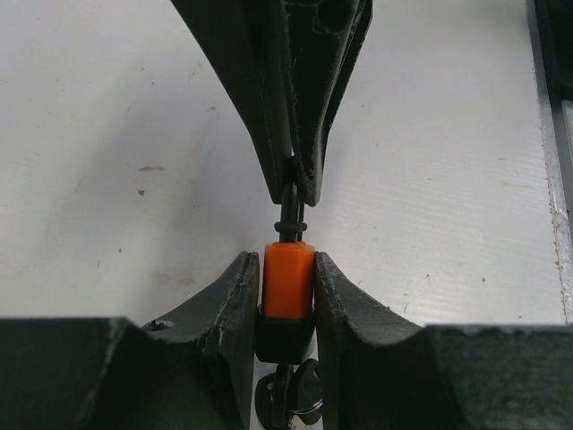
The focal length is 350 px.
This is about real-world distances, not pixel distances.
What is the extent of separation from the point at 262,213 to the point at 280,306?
0.252 feet

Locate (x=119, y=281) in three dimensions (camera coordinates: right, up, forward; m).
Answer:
(-0.084, -0.032, 0.174)

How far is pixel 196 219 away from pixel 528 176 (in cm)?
19.9

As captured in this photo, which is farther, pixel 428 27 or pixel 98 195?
pixel 428 27

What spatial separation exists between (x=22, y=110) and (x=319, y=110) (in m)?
0.22

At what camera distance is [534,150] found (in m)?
0.22

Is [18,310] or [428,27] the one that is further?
[428,27]

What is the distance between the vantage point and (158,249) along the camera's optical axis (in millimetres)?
183

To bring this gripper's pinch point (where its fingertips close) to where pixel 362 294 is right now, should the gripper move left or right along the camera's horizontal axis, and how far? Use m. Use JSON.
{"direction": "right", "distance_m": 0.021}

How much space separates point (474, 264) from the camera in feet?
0.60

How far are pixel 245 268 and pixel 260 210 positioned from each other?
0.08m

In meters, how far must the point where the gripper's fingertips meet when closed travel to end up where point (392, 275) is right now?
0.06

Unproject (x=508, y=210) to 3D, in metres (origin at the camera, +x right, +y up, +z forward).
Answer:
(0.127, 0.004, 0.200)

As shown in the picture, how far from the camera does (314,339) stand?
13.4cm

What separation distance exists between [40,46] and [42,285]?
18.4 cm

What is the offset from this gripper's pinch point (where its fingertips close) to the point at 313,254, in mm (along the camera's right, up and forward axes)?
(10, 4, -13)

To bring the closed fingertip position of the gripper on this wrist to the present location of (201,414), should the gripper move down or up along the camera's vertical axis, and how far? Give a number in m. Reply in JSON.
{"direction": "down", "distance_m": 0.017}

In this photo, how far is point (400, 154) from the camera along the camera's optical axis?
21.5 centimetres

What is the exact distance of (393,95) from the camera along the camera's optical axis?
23.8 cm

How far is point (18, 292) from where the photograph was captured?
0.559 feet

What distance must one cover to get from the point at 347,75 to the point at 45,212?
17.4 cm

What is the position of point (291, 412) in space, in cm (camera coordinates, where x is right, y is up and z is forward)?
(0.2, -7.5, 13.5)

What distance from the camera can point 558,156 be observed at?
0.727ft

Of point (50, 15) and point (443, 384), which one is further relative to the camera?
point (50, 15)

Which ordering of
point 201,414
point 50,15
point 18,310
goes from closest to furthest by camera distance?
point 201,414 → point 18,310 → point 50,15

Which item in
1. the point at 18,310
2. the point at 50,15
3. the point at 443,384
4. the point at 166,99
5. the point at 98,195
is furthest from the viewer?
the point at 50,15

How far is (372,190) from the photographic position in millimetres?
203
